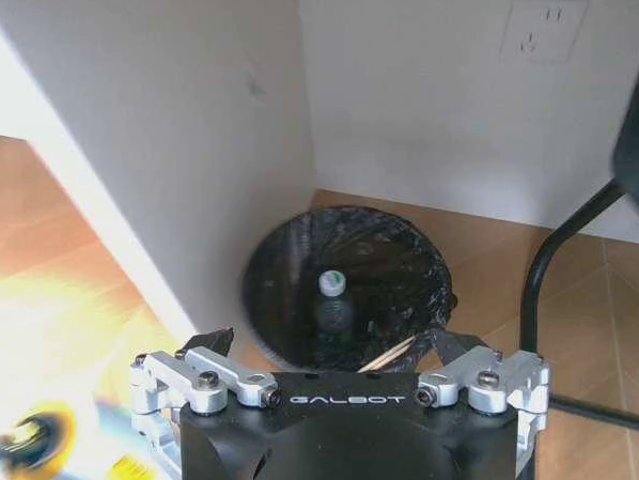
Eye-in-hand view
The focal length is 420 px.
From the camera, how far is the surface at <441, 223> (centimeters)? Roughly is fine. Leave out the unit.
90
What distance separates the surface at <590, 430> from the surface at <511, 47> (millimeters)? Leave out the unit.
591
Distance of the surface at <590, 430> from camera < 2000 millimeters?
yes
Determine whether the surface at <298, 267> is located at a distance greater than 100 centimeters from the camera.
no
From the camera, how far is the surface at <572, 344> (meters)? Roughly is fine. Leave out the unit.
0.72
